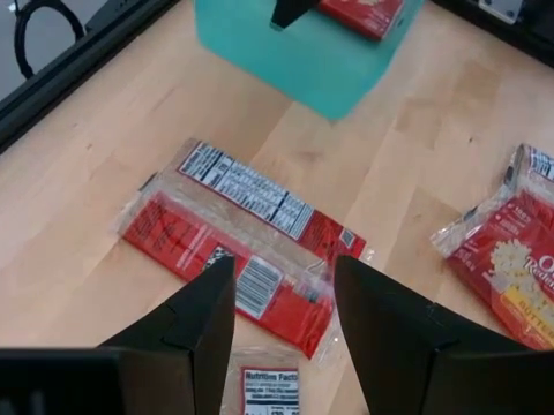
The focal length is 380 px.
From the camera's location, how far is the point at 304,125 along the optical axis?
0.35m

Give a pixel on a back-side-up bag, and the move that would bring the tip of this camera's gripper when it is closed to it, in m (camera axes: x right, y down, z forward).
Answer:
(239, 243), offset (-0.031, 0.007, 0.165)

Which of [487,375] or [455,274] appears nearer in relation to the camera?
[487,375]

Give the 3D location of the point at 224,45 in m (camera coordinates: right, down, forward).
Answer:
(-0.052, -0.159, 0.365)

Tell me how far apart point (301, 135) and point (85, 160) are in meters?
0.18

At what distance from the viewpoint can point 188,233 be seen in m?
0.27

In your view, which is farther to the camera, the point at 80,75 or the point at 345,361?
the point at 80,75

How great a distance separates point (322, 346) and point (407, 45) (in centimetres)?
35.4

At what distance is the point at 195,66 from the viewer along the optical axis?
350 millimetres

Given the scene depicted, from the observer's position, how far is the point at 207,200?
28.6cm

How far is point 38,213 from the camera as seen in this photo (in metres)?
0.26

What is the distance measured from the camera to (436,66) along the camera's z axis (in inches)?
17.20

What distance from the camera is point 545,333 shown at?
0.30 m

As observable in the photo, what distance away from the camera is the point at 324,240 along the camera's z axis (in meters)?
0.29

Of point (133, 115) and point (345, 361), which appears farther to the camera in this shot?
point (133, 115)

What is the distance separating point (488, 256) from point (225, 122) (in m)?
0.25

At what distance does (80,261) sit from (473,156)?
0.37 m

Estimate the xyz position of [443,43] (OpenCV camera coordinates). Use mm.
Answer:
(198, -196, 458)
